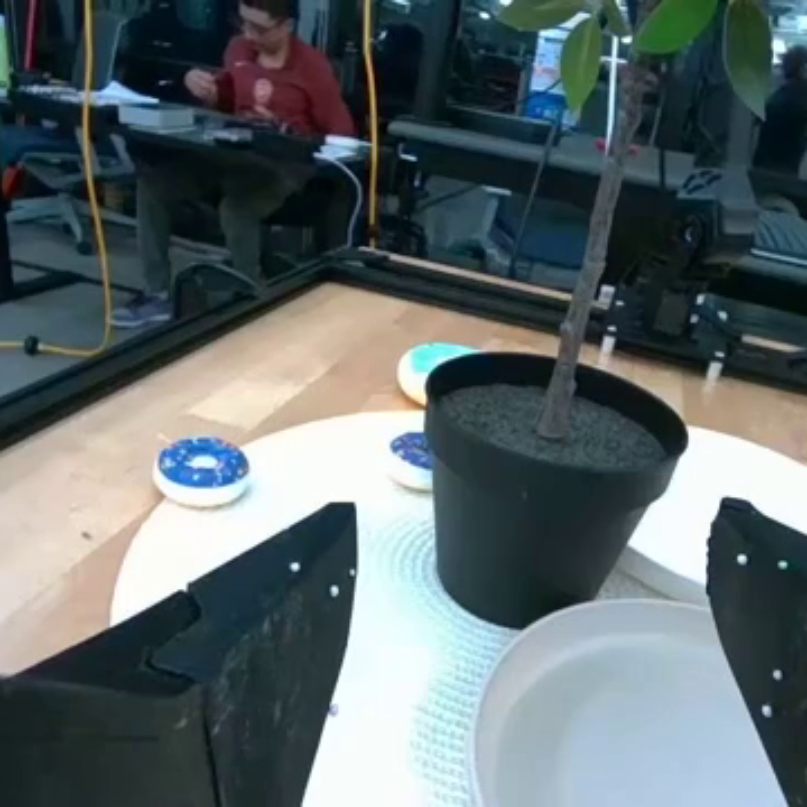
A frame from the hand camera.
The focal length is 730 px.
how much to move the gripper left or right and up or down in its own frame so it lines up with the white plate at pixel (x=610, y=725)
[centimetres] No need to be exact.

Right 5 centimetres, down 16 centimetres

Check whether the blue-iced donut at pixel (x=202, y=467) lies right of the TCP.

No

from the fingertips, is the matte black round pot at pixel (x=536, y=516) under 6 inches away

No

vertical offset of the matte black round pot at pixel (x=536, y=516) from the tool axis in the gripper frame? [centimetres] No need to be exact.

Down 9 centimetres

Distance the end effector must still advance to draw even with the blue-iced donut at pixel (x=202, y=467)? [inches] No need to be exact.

10 inches

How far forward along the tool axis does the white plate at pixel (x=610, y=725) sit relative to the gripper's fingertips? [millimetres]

136 millimetres

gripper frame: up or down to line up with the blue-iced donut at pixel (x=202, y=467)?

Down

